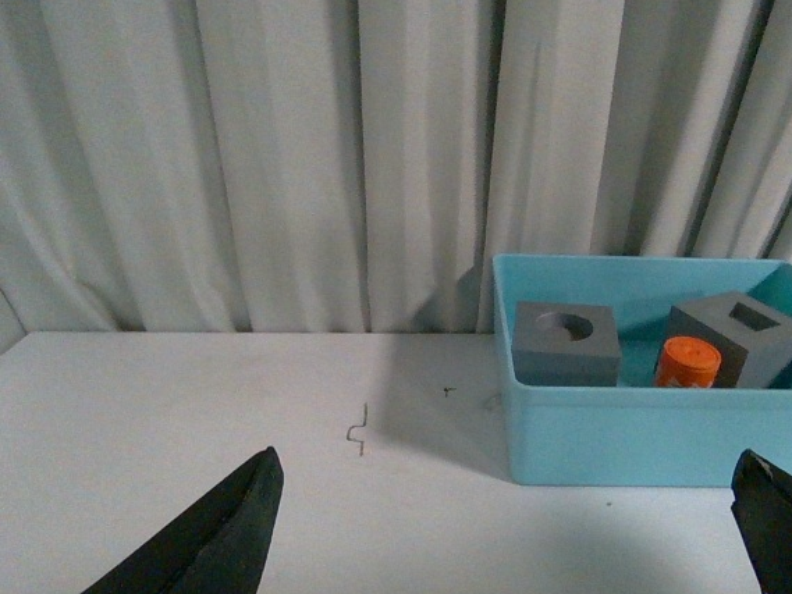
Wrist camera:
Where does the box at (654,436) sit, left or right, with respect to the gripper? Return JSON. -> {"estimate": "right"}
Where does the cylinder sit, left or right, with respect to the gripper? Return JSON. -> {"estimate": "right"}
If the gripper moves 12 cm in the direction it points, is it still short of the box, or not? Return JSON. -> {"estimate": true}
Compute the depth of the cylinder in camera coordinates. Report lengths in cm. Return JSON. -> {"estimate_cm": 45.2}
